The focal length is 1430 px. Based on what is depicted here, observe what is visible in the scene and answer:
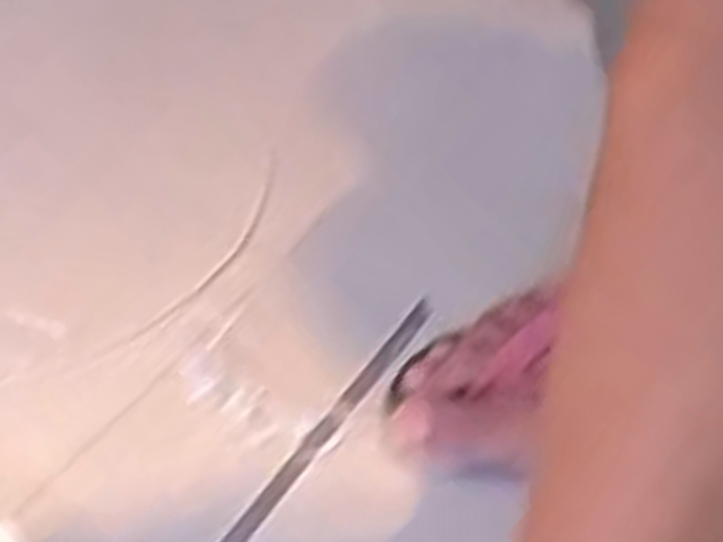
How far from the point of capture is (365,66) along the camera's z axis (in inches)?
33.56

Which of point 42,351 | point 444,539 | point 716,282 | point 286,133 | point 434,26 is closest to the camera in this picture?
point 716,282

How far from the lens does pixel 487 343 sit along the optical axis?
2.121ft

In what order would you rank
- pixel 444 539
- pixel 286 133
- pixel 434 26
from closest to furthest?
pixel 444 539
pixel 286 133
pixel 434 26

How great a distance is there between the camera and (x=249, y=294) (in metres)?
0.70

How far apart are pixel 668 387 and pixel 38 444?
13.33 inches

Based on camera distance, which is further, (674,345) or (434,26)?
(434,26)

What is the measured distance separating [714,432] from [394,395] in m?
0.29

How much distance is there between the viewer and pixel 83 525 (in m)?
0.60

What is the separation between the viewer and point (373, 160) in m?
0.79

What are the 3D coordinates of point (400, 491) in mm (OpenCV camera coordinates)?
(17, 97, 625)

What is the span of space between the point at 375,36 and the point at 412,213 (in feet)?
0.52

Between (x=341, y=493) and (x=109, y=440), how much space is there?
10.8 cm

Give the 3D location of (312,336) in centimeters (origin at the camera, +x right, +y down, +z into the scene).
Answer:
(-2.4, 3.1, 68.9)

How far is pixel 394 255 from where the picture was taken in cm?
73.6

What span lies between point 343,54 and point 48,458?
337mm

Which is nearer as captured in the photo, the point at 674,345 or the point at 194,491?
the point at 674,345

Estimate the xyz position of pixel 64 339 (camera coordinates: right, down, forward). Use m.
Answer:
(-0.141, 0.033, 0.678)

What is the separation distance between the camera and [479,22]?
2.901 ft

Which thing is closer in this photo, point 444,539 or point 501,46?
point 444,539

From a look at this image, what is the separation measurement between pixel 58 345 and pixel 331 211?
16.9 centimetres

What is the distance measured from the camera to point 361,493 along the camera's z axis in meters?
0.63

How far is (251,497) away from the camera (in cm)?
62.0
